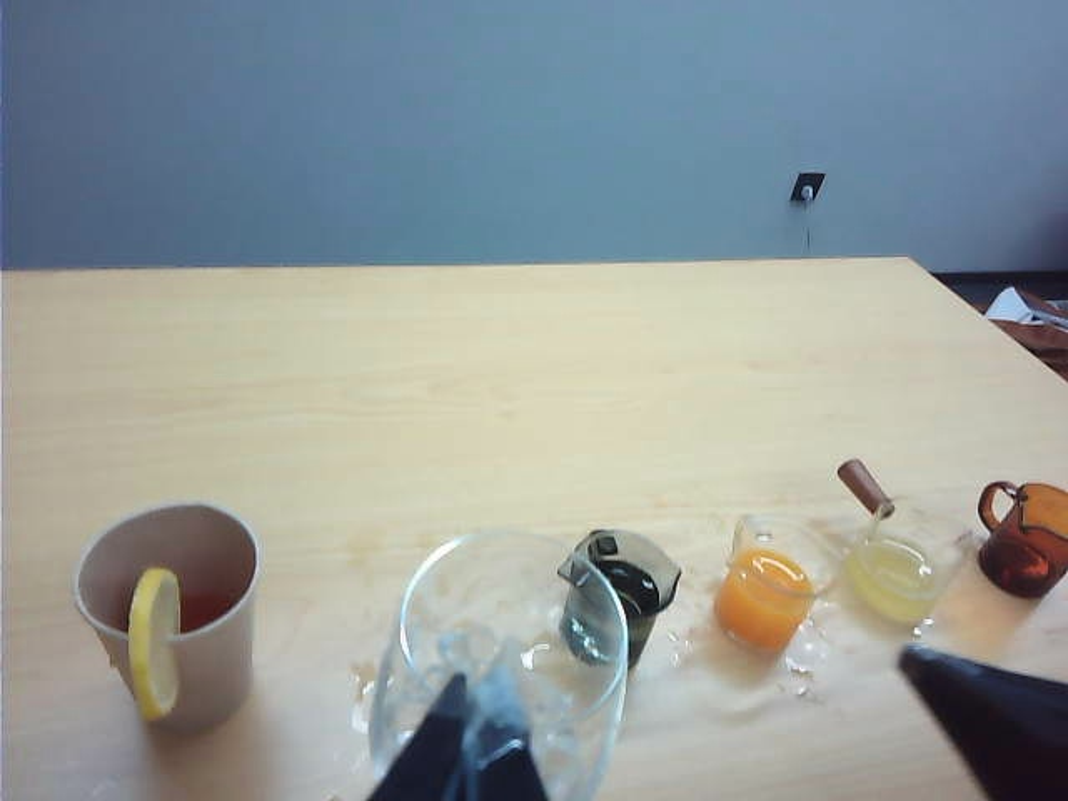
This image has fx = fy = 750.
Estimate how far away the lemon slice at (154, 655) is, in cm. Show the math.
Real size ≈ 5.6 cm
Edges: (154, 568), (154, 720)
Size in pixels = 720 − 568 = 152 px
Distance = focal length × real size / size in pixels = 750 × 5.6 / 152 = 27.6 cm
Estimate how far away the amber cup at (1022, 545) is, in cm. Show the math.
Real size ≈ 7.6 cm
Edges: (1022, 486), (1022, 596)
Size in pixels = 596 − 486 = 110 px
Distance = focal length × real size / size in pixels = 750 × 7.6 / 110 = 51.8 cm
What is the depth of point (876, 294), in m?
0.866
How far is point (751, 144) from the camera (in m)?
2.092
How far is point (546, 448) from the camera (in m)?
0.570
